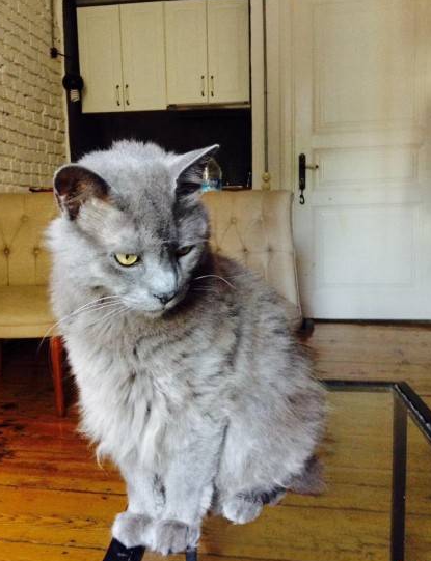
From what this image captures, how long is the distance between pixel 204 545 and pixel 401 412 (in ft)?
1.85

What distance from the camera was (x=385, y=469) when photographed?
1071mm

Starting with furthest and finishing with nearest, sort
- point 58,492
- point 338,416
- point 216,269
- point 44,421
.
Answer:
point 44,421
point 58,492
point 338,416
point 216,269

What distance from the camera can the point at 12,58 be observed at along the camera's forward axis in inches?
126

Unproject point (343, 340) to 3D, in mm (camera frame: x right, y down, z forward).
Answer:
(782, 369, 3211)

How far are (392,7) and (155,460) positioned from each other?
352cm

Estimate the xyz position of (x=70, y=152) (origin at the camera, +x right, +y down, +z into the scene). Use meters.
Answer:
(-1.14, -1.00, 4.05)

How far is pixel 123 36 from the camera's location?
389 cm

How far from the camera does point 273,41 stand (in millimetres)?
3537

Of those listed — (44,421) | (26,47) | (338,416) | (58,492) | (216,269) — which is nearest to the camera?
(216,269)

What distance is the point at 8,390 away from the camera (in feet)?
8.29

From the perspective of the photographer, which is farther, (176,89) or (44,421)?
(176,89)

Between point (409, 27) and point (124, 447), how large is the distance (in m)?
3.49

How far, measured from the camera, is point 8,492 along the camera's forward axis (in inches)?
63.5

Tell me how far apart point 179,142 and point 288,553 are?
3.83m

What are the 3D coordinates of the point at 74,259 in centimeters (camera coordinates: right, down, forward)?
(-21, -3, 78)

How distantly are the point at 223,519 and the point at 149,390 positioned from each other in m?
0.24

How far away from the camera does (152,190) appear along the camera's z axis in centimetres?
75

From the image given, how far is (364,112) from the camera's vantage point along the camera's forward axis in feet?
11.6

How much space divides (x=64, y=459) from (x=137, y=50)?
124 inches

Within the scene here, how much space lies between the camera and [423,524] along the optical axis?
0.96 metres

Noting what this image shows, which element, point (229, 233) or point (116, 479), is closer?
point (116, 479)

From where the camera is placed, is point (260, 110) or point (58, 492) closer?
point (58, 492)
